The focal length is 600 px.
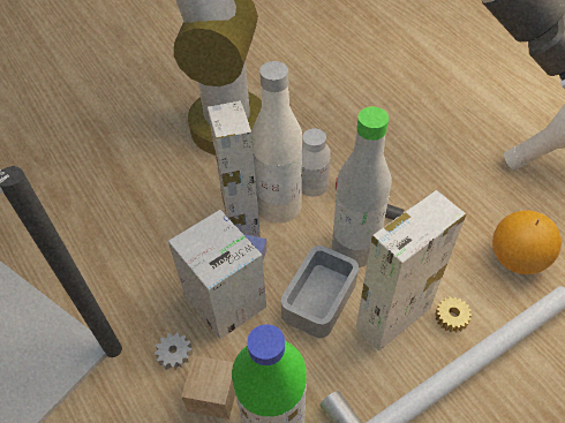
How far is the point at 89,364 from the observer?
2.210ft

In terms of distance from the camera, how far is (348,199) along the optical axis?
65.6 centimetres

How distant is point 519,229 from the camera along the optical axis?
700mm

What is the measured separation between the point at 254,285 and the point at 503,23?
0.410 meters

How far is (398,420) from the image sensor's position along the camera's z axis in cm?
61.2

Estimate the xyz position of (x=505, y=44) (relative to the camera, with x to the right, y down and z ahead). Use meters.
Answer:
(0.382, -0.284, 1.021)

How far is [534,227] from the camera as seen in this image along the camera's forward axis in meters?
0.697

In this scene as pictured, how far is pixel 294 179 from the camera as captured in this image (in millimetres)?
740

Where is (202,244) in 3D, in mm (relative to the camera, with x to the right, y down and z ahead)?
(-85, 36, 638)

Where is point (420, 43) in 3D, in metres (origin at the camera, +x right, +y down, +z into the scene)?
(0.236, -0.287, 1.026)

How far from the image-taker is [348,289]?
0.701 metres

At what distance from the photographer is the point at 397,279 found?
21.90 inches

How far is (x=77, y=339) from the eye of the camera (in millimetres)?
693

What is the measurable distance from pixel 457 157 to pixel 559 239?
0.695 feet

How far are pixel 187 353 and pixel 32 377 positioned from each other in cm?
17.1
